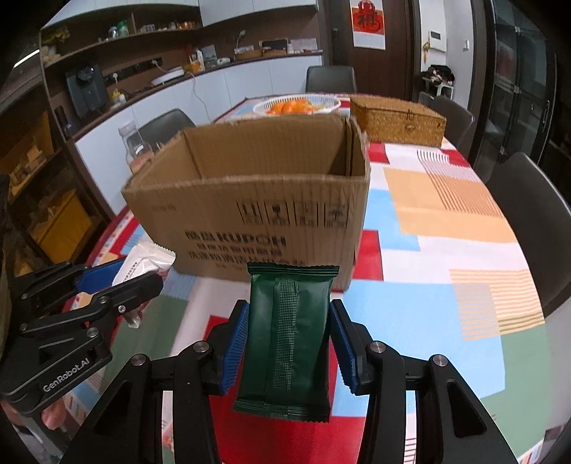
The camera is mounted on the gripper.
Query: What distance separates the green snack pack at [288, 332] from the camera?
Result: roughly 105 mm
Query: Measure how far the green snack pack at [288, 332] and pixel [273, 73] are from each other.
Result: roughly 2077 mm
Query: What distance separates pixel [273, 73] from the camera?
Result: roughly 1487 mm
